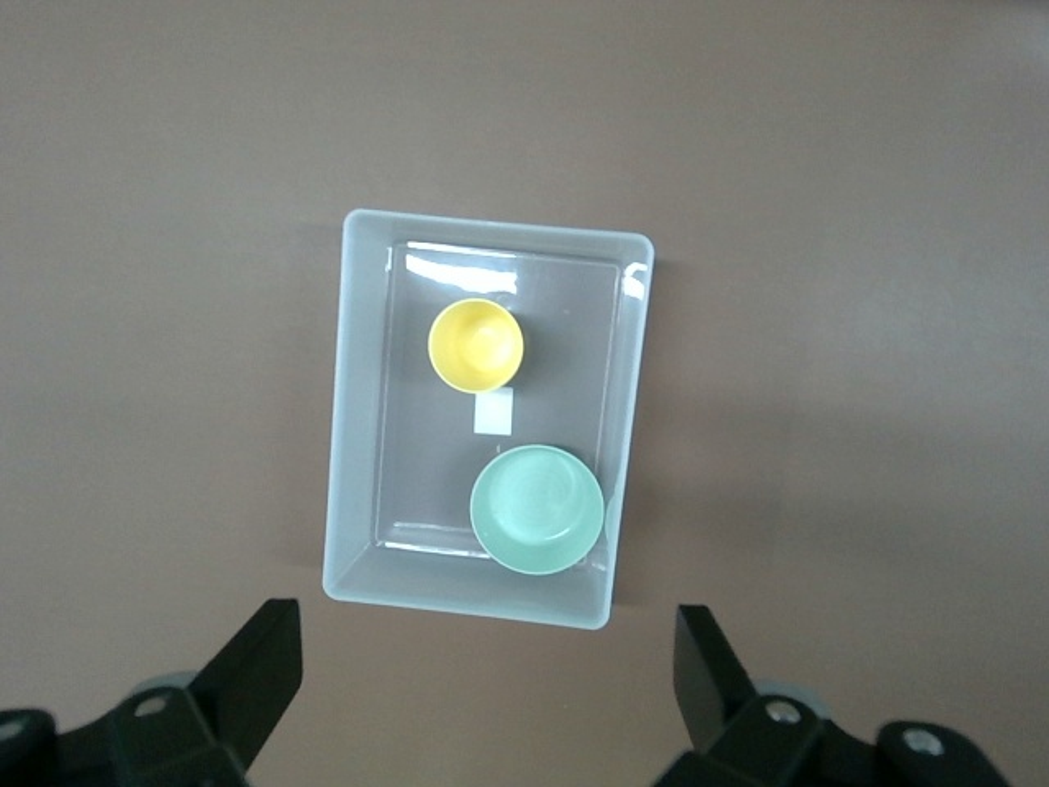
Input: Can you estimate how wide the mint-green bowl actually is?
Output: 12.4 cm
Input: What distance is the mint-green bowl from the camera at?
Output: 61.5 cm
